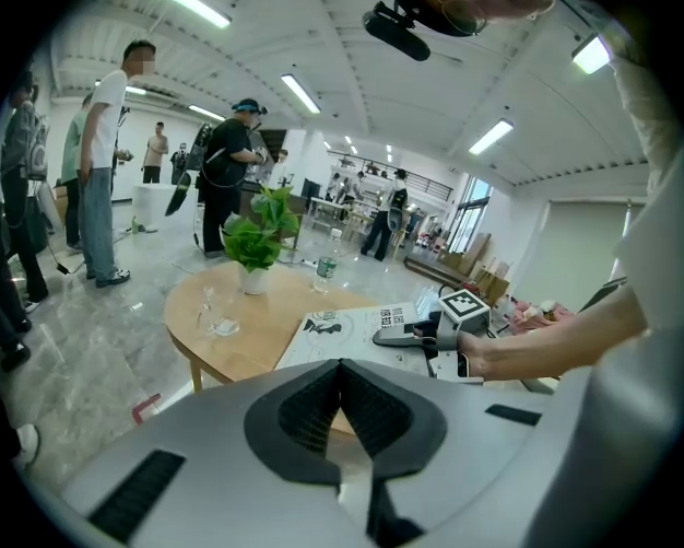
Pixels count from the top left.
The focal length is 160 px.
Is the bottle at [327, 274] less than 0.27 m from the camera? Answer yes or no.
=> No.
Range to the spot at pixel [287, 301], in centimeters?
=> Roughly 49.4 cm.
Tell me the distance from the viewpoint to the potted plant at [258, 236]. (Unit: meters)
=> Roughly 0.397 m.
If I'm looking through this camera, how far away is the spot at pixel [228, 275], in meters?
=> Roughly 0.507 m.
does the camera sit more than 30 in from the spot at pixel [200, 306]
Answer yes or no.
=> No.
